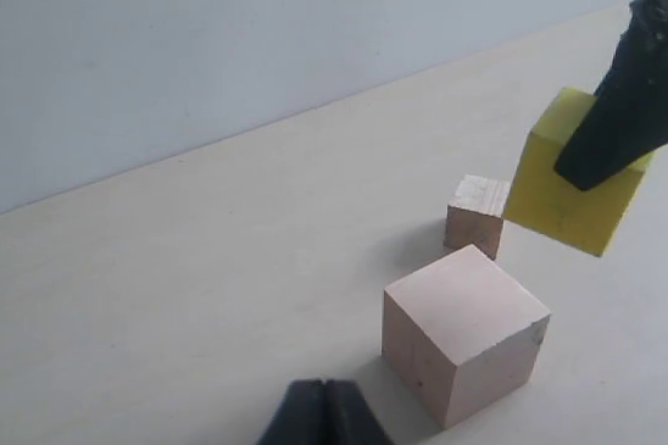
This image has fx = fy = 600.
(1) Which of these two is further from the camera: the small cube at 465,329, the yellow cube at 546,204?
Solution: the small cube
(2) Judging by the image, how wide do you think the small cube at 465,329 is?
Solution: 0.110 m
